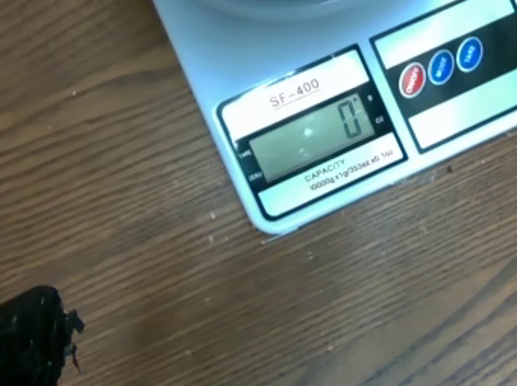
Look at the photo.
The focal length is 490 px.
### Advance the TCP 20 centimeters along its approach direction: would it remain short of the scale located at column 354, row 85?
Nope.

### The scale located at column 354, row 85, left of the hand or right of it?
Right.

